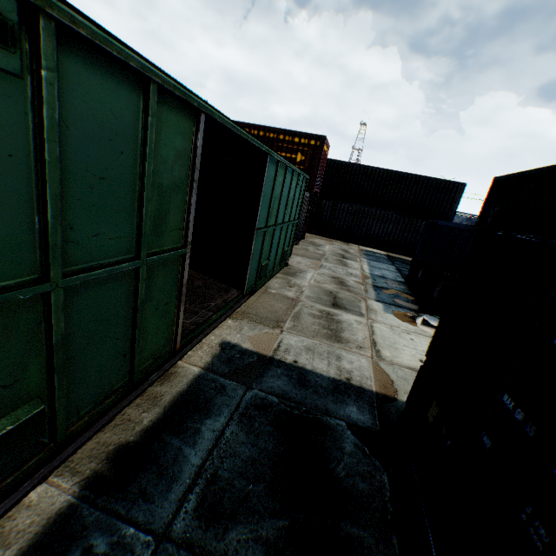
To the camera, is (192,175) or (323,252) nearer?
(192,175)

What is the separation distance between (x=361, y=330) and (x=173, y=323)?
15.1ft

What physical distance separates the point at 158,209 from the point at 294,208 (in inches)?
280

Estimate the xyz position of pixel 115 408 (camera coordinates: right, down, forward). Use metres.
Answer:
(-1.67, 1.34, 2.86)

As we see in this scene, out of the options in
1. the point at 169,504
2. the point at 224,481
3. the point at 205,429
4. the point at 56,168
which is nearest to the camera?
the point at 56,168

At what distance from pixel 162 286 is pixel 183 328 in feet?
4.11

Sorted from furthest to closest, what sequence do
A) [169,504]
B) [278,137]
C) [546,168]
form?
1. [278,137]
2. [546,168]
3. [169,504]

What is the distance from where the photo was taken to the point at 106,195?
2215 mm

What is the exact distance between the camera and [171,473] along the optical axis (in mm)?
2684

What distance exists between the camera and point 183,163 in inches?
120

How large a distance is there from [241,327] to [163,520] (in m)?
3.54

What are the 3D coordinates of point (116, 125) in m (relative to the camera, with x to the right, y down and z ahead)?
(-1.24, -1.17, 2.14)

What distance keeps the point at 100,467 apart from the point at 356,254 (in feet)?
55.0

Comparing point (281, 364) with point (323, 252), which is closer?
point (281, 364)

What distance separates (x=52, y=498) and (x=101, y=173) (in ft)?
8.81

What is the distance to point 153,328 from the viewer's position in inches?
131

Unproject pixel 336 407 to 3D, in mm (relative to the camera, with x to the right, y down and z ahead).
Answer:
(846, 1874, 4012)

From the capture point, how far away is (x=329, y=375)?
15.5ft

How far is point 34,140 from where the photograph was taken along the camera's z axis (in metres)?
1.64

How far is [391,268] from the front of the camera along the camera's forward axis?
15.5m

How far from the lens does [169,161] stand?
9.28ft

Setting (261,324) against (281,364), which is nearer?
(281,364)

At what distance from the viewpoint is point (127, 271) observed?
2662mm
